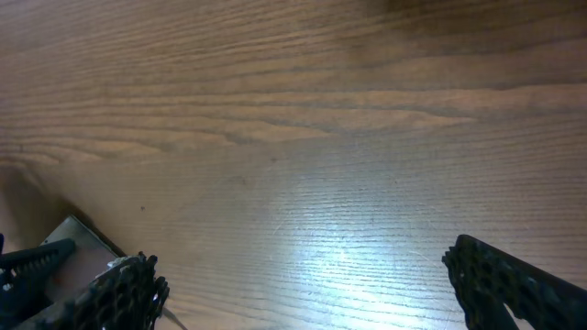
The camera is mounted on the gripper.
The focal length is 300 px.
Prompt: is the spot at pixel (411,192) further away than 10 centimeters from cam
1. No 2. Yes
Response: 2

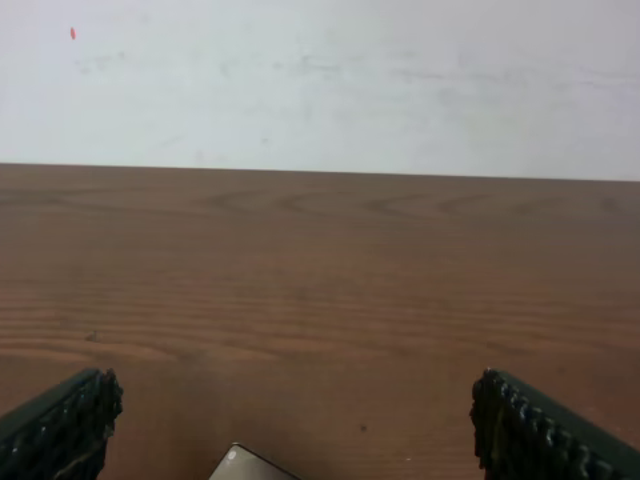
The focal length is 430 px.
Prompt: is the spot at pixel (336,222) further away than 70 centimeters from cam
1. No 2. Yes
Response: 1

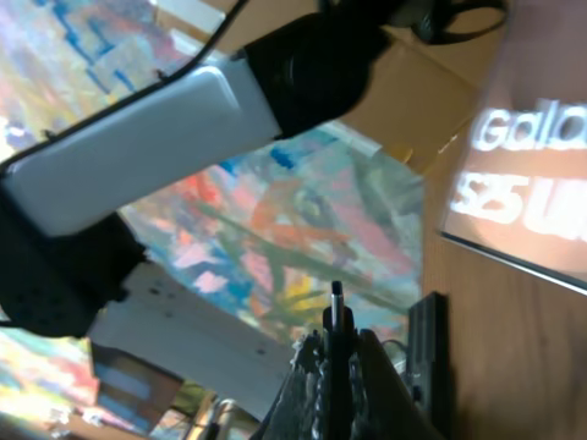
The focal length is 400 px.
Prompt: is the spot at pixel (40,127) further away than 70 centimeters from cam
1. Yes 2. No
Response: 1

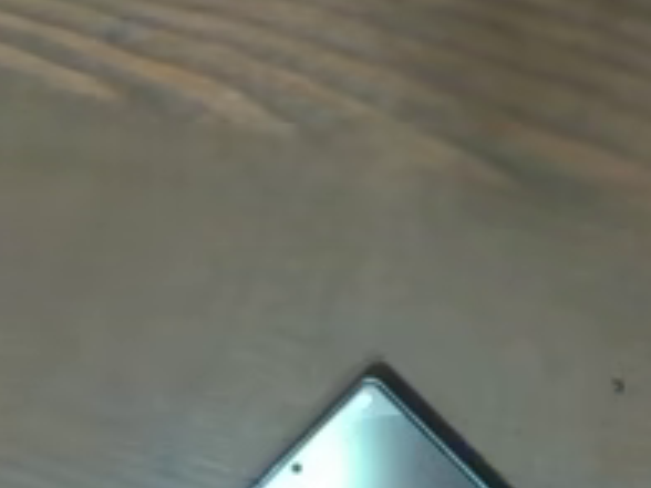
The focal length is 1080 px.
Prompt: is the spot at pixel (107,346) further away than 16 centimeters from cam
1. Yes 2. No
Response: 1

